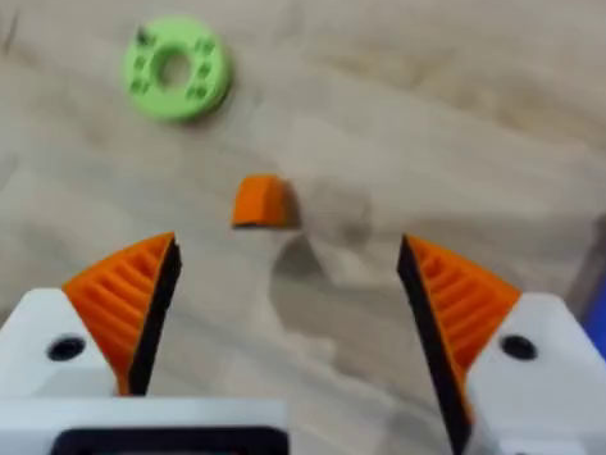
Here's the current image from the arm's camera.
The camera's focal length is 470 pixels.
1. How far is the green holed disc at pixel (x=172, y=36) from me, looking through this camera in millimeters?
390 mm
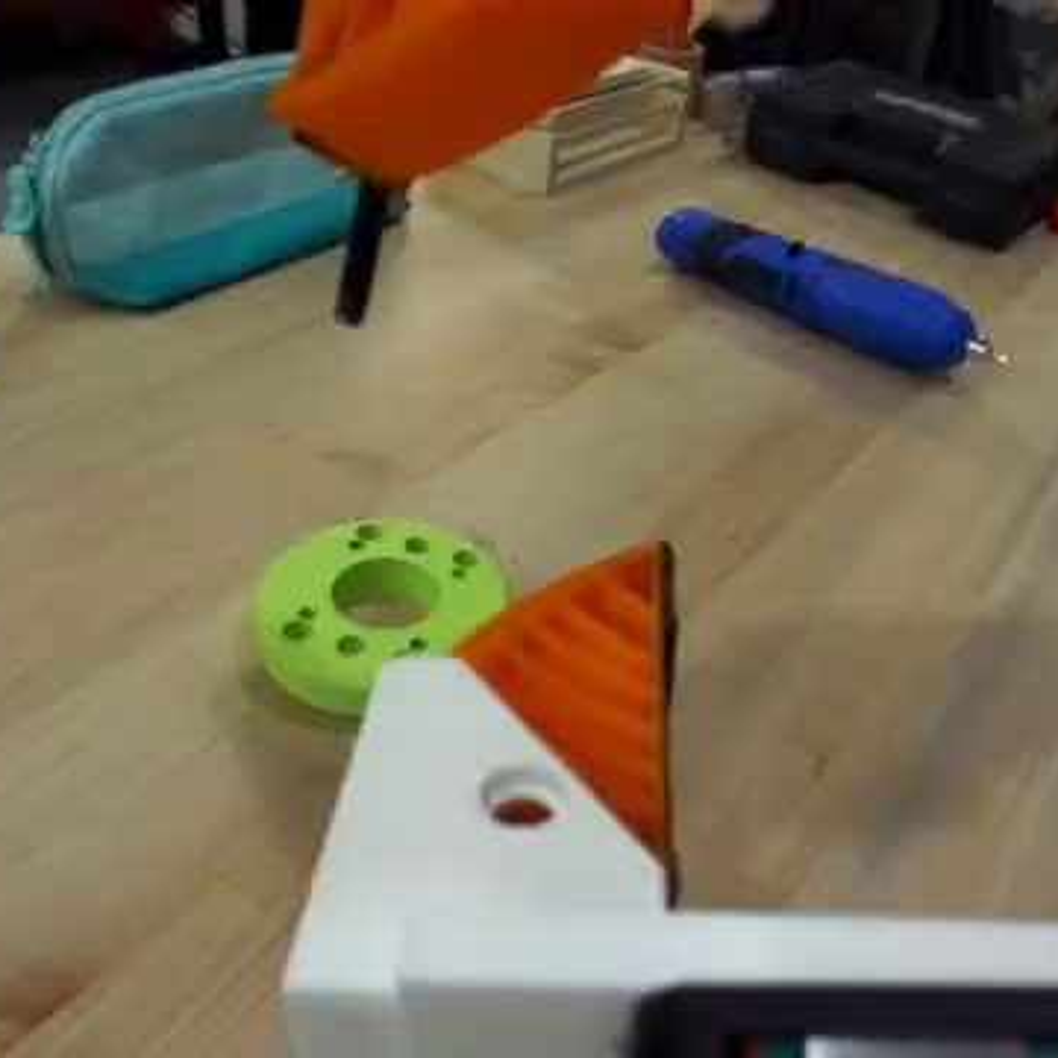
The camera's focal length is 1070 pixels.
2. How far is the teal pouch at pixel (x=171, y=192) from me, looking through this camera in millimeters?
550 mm
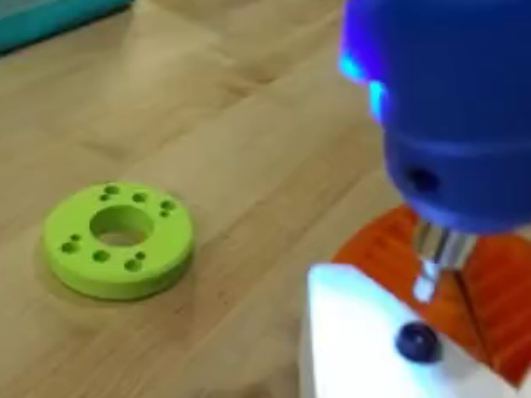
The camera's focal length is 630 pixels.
3. How far is the green holed disc at pixel (x=116, y=233) from me, looking through this camera in millimeters?
400 mm
